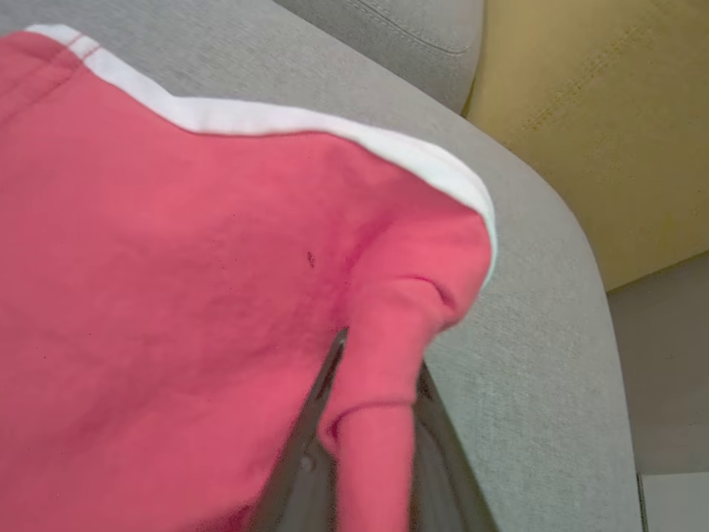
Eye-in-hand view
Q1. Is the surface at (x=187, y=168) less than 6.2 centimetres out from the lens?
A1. No.

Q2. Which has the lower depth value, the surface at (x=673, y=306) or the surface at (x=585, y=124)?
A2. The surface at (x=585, y=124).

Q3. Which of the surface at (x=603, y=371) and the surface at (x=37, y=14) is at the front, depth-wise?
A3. The surface at (x=37, y=14).

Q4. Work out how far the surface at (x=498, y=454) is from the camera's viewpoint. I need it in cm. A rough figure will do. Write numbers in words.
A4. Seventeen centimetres.

